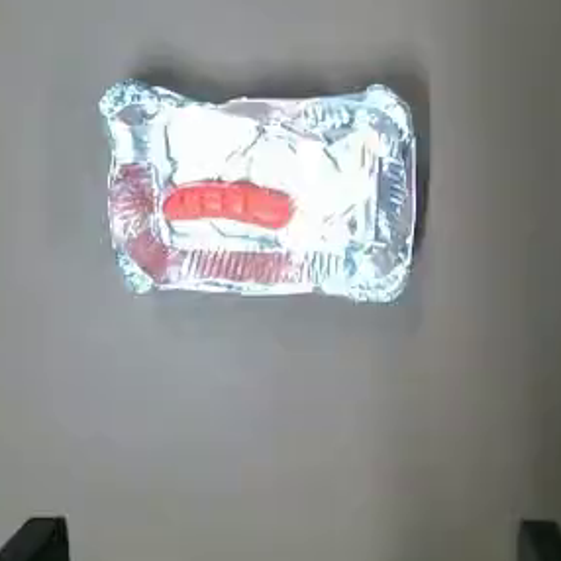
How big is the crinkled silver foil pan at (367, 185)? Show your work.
Actual size ≈ 22.7 cm
Opposite edges: (108, 191), (416, 194)
Size in pixels = √((416 − 108)² + (194 − 191)²) = 308 px
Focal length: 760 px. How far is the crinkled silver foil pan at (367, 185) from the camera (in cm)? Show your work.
Depth = focal length × actual size ÷ size in pixels = 760 × 22.7 ÷ 308 = 56.0 cm
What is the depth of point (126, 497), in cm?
67.6
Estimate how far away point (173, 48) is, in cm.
57.4
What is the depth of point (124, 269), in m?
0.567
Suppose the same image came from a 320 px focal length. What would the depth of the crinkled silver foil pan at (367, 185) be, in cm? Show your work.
Depth = focal length × actual size ÷ size in pixels = 320 × 22.7 ÷ 308 = 23.6 cm
